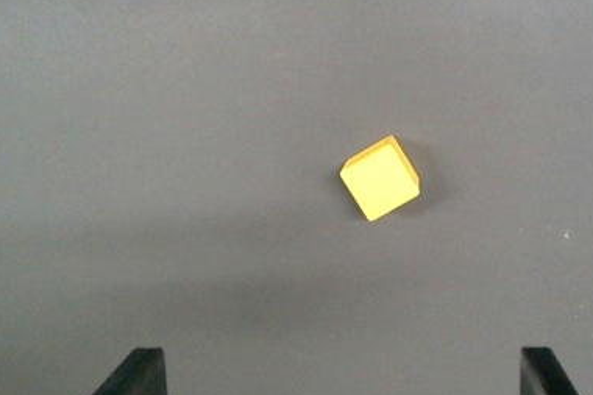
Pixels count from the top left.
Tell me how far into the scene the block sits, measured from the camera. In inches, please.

Seen from the camera, the block lies at a depth of 20.2 inches.

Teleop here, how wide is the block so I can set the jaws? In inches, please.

From the image, the width of the block is estimated at 2.4 inches.

